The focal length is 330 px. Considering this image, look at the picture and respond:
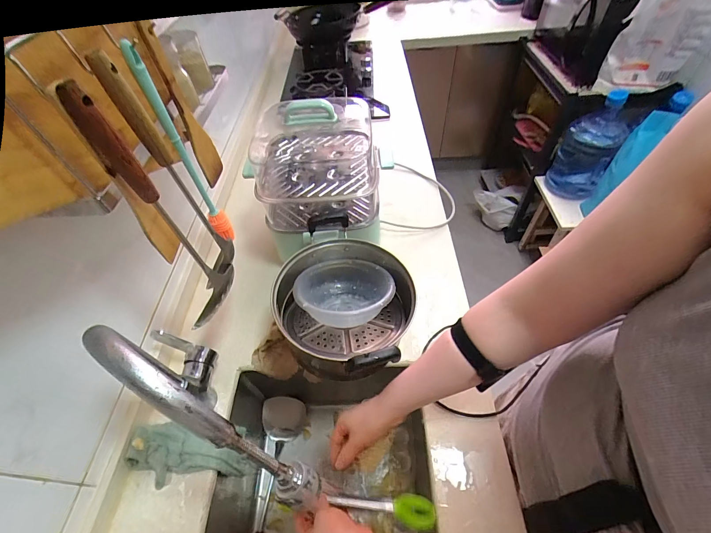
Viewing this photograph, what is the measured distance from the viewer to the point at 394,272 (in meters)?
0.611

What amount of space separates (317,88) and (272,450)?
44.44 inches

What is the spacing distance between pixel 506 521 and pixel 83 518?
586 mm

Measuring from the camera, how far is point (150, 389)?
0.271 metres

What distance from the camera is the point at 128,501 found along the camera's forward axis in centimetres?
49.0

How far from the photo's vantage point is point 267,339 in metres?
0.626

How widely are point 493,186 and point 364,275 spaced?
1.754 meters

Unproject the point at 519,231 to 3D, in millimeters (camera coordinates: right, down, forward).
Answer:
(865, -183, 1728)

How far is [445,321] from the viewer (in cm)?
64.7

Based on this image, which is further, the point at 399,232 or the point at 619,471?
the point at 399,232

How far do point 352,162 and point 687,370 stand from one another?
549mm

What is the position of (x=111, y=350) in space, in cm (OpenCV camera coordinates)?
(-20.9, 7.2, 28.2)

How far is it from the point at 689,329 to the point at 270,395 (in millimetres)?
726

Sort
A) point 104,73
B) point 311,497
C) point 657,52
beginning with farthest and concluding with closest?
point 657,52
point 311,497
point 104,73

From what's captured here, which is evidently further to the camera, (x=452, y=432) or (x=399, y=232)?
(x=399, y=232)

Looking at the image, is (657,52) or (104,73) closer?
(104,73)

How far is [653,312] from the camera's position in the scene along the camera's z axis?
9.91 inches

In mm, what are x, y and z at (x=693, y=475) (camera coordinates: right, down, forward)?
(212, 132, 206)

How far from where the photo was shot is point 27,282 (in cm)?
46.5

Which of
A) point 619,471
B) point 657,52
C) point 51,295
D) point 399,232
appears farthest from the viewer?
point 657,52

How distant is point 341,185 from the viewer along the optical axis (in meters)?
0.617

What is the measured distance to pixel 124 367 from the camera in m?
0.272

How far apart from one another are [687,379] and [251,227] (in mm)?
867
